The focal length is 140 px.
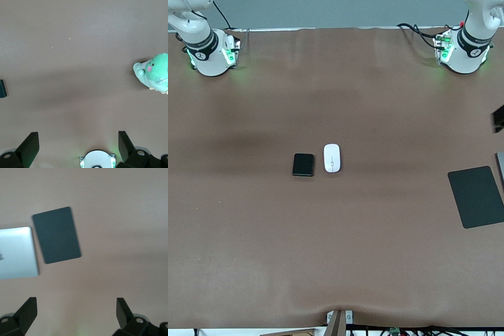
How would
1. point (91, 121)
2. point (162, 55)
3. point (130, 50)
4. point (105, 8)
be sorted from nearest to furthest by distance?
point (162, 55)
point (105, 8)
point (130, 50)
point (91, 121)

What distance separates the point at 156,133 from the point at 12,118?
71.7 centimetres

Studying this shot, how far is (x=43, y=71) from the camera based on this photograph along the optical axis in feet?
1.961

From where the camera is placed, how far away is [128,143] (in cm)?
11.9

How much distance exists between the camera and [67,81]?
0.604 metres

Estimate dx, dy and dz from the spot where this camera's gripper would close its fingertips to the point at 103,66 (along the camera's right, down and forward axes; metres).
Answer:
(0.091, -0.136, 0.411)

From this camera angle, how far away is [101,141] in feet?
2.236

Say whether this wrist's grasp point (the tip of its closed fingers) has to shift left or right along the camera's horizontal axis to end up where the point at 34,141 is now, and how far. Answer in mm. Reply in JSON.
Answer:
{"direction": "left", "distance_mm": 44}

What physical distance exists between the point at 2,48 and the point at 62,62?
260mm

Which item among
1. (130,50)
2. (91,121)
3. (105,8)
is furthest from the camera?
(91,121)

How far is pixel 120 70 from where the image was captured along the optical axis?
0.576m

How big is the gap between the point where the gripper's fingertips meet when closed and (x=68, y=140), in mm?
581

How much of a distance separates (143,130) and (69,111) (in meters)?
0.373

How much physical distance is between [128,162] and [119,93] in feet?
1.743

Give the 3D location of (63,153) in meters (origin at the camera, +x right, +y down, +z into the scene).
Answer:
(-0.110, 0.371, 0.716)

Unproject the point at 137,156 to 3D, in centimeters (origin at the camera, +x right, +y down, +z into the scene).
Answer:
(4.0, 5.4, 9.9)

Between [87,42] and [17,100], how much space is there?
421 millimetres

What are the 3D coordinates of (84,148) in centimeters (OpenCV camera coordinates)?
(0.5, 33.6, 69.9)

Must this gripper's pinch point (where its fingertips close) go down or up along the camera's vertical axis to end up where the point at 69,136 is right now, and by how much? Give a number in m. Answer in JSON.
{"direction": "down", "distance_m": 0.208}

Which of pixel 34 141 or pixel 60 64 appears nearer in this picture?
pixel 34 141

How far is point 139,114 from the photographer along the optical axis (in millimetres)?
629

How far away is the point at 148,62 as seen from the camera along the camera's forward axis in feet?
1.447

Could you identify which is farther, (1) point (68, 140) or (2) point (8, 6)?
(1) point (68, 140)

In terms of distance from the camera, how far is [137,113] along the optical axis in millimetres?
627

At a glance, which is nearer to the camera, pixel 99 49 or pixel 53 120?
pixel 99 49

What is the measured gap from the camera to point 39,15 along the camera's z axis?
534 millimetres

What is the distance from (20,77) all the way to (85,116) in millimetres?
347
